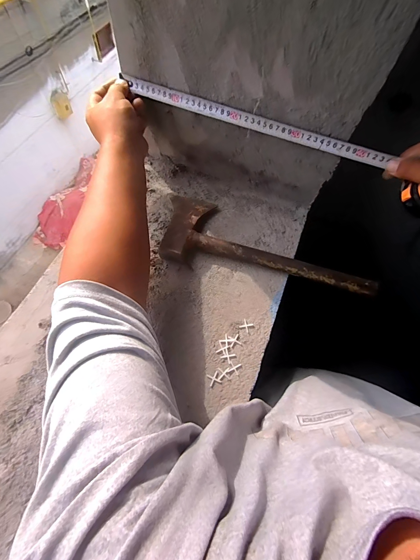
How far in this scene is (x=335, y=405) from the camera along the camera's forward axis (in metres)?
0.386

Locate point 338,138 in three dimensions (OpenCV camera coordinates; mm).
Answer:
(189, -208, 406)

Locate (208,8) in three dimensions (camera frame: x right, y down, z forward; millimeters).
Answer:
(-2, -334, 339)

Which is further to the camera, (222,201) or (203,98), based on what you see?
(222,201)

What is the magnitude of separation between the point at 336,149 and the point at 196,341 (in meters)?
0.358

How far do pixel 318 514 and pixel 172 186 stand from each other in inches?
20.26

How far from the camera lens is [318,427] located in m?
0.354

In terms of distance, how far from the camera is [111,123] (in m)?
0.397

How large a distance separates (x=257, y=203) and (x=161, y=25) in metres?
0.297

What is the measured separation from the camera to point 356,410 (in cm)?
35.9

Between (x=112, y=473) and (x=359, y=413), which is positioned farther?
(x=359, y=413)

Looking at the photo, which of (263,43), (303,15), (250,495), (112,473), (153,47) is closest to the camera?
(112,473)

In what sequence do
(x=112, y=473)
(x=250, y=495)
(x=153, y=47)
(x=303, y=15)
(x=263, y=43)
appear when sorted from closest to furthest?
(x=112, y=473) → (x=250, y=495) → (x=303, y=15) → (x=263, y=43) → (x=153, y=47)

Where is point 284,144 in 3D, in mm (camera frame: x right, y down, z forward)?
(120, -218, 444)

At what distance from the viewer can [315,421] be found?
368 mm

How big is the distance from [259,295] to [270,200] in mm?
208

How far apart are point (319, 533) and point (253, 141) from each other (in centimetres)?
48.8

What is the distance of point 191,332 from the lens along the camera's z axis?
0.414 metres

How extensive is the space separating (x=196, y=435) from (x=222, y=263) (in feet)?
0.928

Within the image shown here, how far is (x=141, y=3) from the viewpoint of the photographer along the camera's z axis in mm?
360

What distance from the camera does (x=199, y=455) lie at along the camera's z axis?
0.216 metres

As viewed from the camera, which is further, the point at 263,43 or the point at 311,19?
the point at 263,43

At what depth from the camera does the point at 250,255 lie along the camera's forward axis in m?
0.451
